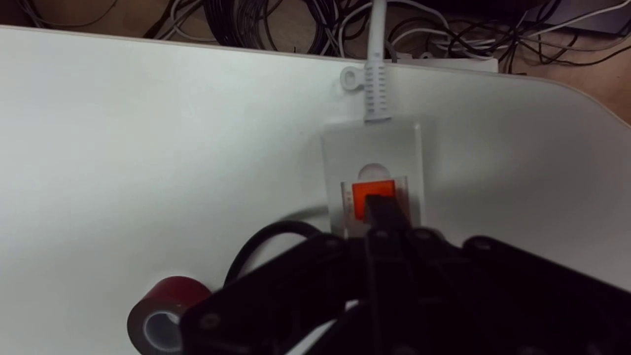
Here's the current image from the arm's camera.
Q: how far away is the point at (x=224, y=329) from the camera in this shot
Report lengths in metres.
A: 0.083 m
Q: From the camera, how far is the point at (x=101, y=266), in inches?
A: 9.7 in
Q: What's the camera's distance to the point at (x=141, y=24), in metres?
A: 1.016 m
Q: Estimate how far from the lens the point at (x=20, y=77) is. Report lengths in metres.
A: 0.219 m
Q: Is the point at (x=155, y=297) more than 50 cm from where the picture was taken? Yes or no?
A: no
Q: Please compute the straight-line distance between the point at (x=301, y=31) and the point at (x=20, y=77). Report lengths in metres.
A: 0.786 m
